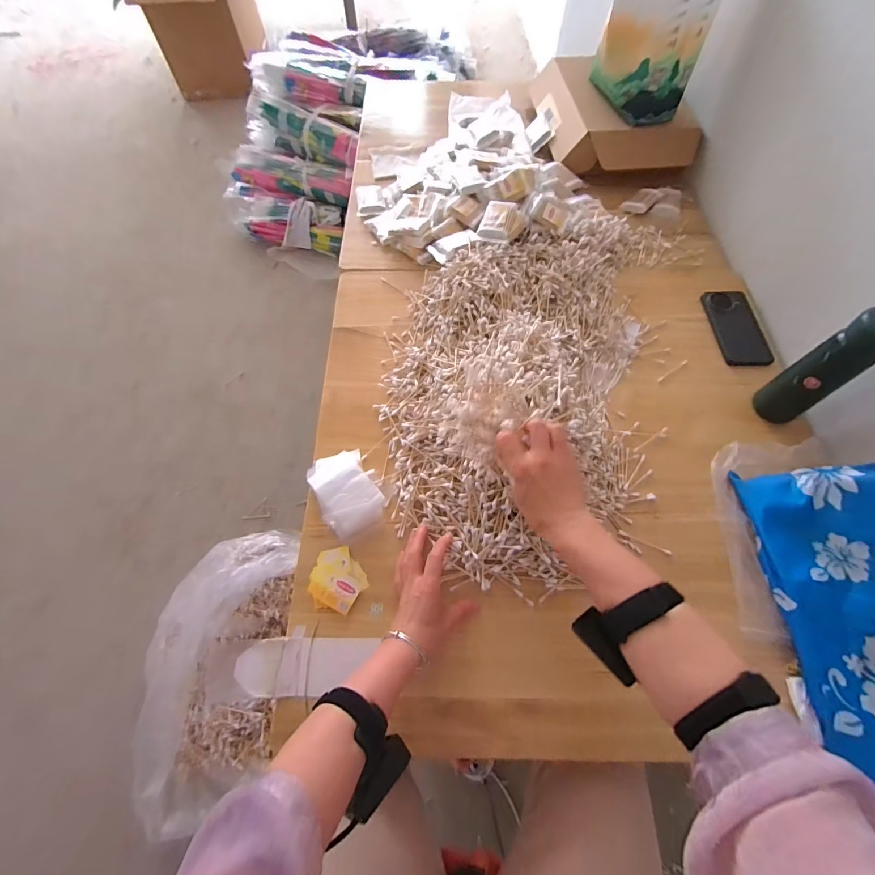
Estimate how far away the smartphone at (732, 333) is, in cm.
64.3
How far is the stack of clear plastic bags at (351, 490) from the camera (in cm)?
53.9
